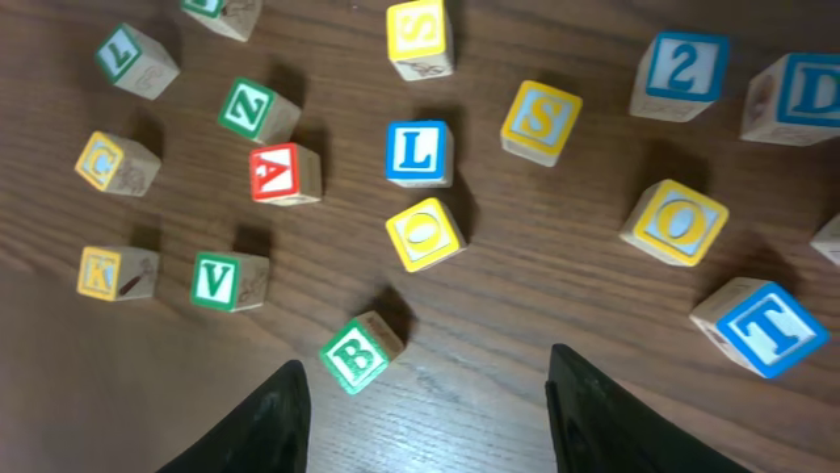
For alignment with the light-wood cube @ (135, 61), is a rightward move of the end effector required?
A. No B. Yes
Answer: A
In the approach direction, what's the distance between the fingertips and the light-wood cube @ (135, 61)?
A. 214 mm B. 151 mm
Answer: A
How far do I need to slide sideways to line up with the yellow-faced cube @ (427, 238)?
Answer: right: 5 mm
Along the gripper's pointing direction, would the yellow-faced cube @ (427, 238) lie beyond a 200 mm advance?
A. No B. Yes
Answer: A
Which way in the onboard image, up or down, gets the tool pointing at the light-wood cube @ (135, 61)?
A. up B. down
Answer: A
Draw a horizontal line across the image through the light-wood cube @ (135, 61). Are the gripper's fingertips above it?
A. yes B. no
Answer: B
